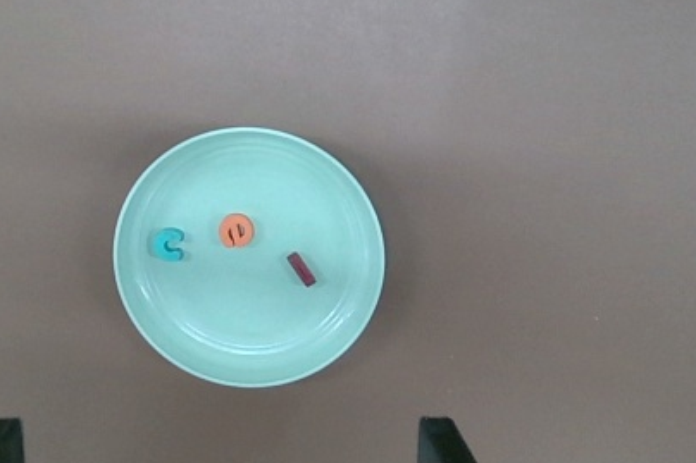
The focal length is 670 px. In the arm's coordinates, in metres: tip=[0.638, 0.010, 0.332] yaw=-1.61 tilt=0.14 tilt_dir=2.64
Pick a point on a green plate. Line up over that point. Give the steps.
Green plate: pixel (231, 314)
Where the gripper would land: (280, 166)
Offset right in the image ≈ -0.038 m
Offset up in the image ≈ -0.116 m
Image right, in the arm's axes = (cos(yaw), sin(yaw)) = (cos(-1.61), sin(-1.61)) = (-0.039, -0.999)
Image up, in the arm's axes = (-sin(yaw), cos(yaw)) = (0.999, -0.039)
Move = offset right * image right + offset up * image up = -0.038 * (-0.039, -0.999) + (-0.116) * (0.999, -0.039) = (-0.114, 0.042) m
Goal = tip + move = (0.638, 0.010) + (-0.114, 0.042) = (0.524, 0.052) m
Length of the move = sqrt((-0.114)^2 + 0.042^2) = 0.121 m
Lined up already (within 0.02 m)? 0.121 >= 0.02, so no
